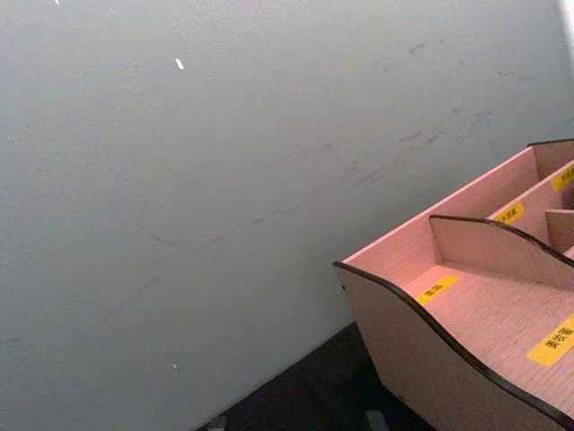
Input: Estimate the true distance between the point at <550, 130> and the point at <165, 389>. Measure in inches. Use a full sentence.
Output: Measured in 3D, the distance from the point at <550, 130> to the point at <165, 389> is 25.3 inches.
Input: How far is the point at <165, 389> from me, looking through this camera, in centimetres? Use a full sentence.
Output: The point at <165, 389> sits 39.1 centimetres from the camera.
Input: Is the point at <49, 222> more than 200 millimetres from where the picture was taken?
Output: yep
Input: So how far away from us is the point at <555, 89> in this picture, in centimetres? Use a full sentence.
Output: Along the camera's viewing axis, the point at <555, 89> is 52.5 centimetres out.
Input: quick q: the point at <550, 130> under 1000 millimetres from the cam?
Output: yep
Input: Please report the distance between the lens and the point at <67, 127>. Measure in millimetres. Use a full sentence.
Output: Along the camera's viewing axis, the point at <67, 127> is 319 millimetres out.
